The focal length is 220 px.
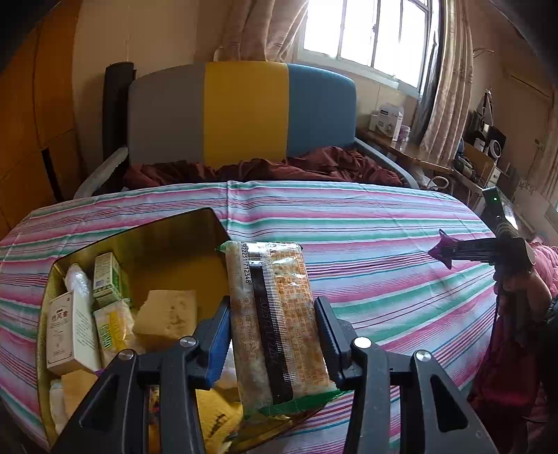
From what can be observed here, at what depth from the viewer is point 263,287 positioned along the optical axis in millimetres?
109

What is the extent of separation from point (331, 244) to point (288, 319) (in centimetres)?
24.7

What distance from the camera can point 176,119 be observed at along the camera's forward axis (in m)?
0.738

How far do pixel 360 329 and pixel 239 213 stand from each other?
0.889 feet

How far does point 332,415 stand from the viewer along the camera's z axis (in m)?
0.146

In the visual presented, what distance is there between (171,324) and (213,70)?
0.980 metres

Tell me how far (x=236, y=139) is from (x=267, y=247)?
869mm

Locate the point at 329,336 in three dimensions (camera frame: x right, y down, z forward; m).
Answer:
(0.023, 0.040, 0.083)

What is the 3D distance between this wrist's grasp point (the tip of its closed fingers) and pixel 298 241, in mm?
202

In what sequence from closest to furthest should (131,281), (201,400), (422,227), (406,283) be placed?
(201,400) → (131,281) → (406,283) → (422,227)

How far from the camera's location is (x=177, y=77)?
652 millimetres

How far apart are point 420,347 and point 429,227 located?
1.100 ft

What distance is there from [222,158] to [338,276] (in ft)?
2.620

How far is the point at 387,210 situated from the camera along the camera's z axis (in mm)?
442

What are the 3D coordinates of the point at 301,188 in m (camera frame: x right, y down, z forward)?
(0.060, -0.120, 0.461)

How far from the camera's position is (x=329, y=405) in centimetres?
15.4

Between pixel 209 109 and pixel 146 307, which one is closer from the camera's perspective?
pixel 146 307

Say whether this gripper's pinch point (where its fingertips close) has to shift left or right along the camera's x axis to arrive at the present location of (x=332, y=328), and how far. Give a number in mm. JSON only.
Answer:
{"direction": "right", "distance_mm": 25}

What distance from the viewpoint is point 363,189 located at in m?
0.503

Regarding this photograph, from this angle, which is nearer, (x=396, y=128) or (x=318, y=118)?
(x=318, y=118)

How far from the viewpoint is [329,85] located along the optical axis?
802mm

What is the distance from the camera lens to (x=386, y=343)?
20.5 cm

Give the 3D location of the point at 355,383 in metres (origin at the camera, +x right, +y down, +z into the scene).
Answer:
(0.029, 0.050, 0.060)

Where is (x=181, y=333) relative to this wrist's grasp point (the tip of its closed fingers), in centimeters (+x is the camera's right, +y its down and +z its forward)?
(-8.3, 4.6, 3.5)

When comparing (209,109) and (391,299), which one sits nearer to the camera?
(391,299)

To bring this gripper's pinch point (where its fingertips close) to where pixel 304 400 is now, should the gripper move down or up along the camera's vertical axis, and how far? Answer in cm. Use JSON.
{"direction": "down", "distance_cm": 3.8}

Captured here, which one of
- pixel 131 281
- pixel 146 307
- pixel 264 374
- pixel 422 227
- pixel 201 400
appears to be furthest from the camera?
pixel 422 227
